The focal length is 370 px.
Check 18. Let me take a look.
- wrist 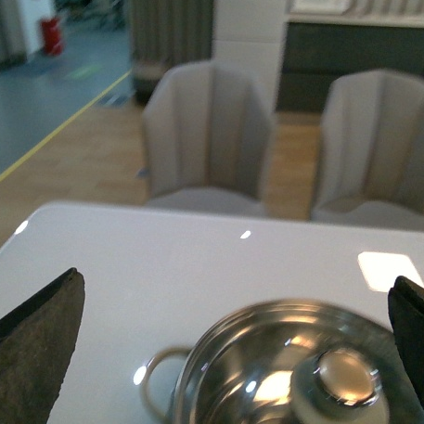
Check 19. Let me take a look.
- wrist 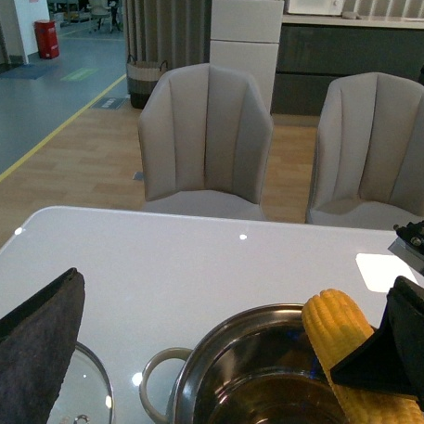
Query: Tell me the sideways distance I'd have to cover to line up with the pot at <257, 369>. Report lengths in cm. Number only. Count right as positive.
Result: 5.1
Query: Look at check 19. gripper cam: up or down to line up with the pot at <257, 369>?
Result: down
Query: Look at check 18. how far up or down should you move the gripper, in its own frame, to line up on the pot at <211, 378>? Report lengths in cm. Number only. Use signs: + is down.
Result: 24.1
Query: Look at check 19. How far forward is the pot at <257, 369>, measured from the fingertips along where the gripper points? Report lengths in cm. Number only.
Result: 17.4
